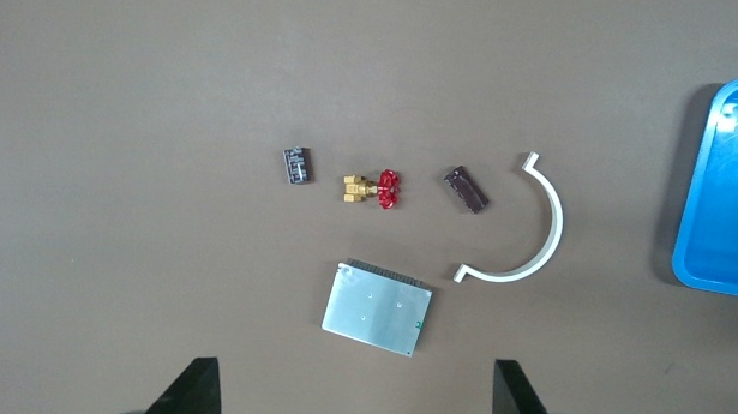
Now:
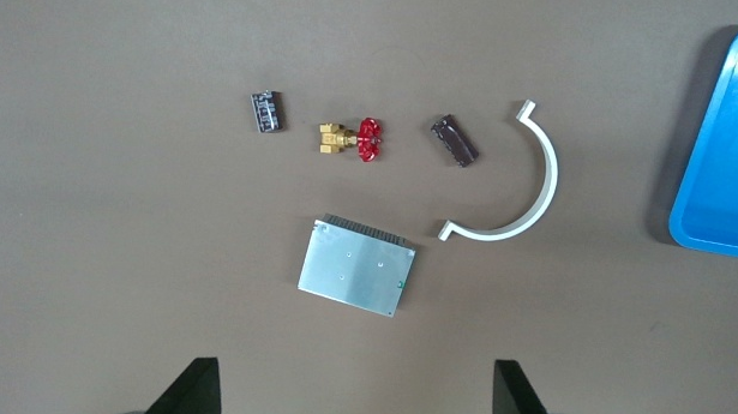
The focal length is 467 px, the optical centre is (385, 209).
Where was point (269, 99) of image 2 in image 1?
[299, 154]
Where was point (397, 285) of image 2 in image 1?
[415, 325]
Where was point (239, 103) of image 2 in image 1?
[272, 158]
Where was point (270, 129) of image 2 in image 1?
[299, 180]
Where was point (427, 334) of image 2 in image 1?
[445, 375]
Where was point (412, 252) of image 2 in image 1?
[428, 293]
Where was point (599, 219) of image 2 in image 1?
[605, 261]
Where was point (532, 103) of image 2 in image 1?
[535, 155]
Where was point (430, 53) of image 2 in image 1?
[442, 112]
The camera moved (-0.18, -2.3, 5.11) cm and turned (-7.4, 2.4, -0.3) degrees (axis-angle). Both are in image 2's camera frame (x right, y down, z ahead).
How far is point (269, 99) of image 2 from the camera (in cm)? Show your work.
Match in image 1: (299, 154)
Lens distortion: small
With the camera's turn undone = (299, 154) rotated by (7.4, -2.4, 0.3) degrees = (277, 90)
Shift in y = 90 - 99 = -9 px, too small to triangulate
Estimated depth ≈ 55.6 cm
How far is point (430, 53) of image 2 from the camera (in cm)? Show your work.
Match in image 1: (442, 112)
Lens distortion: small
With the camera's turn undone = (442, 112) rotated by (7.4, -2.4, 0.3) degrees = (425, 48)
Shift in x = 425 - 430 = -5 px, too small to triangulate
Estimated depth ≈ 55.2 cm
